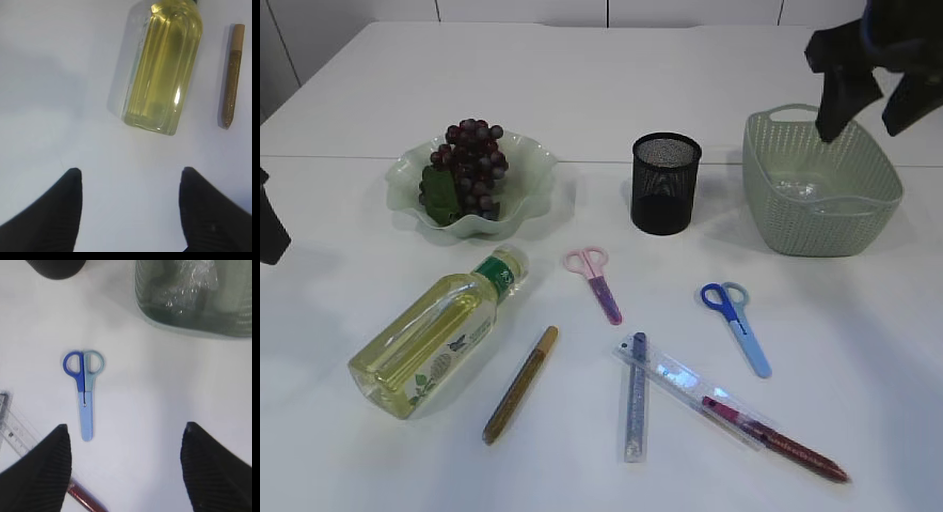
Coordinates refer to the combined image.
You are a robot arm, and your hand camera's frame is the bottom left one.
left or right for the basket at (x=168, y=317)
Hmm, right.
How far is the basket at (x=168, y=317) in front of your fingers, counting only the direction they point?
That'd be 238 mm.
